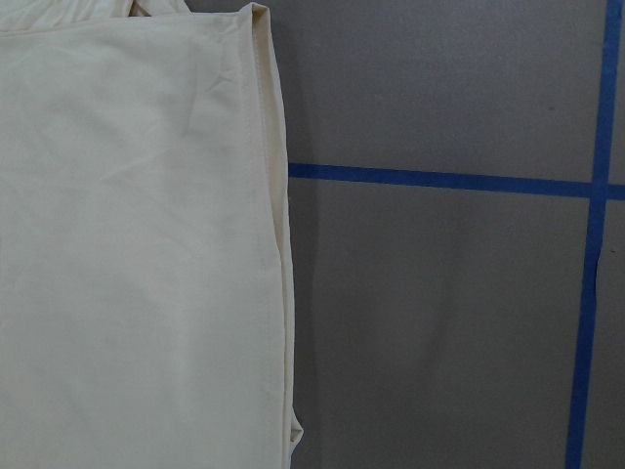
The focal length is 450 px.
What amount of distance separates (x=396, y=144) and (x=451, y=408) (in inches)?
7.10

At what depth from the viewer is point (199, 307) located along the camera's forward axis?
1.032 ft

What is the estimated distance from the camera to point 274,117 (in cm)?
31.3

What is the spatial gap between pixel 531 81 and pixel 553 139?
4.1 cm

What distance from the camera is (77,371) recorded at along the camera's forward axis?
0.327m

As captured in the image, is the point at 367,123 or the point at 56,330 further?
the point at 56,330

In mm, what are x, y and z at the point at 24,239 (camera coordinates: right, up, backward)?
(-210, -5, -328)

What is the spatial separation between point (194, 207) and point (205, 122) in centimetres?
6.0

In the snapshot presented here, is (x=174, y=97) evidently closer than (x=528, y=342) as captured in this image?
No

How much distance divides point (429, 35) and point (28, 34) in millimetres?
294

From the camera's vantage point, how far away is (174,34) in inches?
12.74

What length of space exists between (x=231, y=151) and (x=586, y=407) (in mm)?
287

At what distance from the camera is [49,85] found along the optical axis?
0.334 meters

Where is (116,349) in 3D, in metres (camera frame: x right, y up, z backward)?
(-0.141, -0.083, -0.324)

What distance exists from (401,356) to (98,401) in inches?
8.63

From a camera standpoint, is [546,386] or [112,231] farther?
[112,231]

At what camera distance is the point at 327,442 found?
12.15 inches

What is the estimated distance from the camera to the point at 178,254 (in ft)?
1.043

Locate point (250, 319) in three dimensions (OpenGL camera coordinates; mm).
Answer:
(-44, -60, -313)

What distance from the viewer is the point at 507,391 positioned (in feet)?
0.968

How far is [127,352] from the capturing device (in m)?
0.323
